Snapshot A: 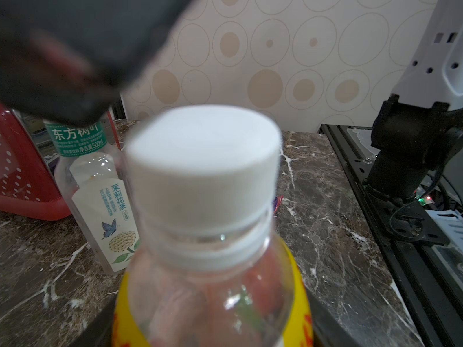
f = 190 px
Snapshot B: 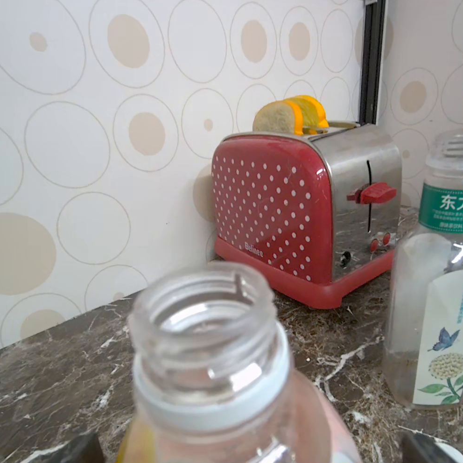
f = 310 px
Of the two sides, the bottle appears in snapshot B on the right.
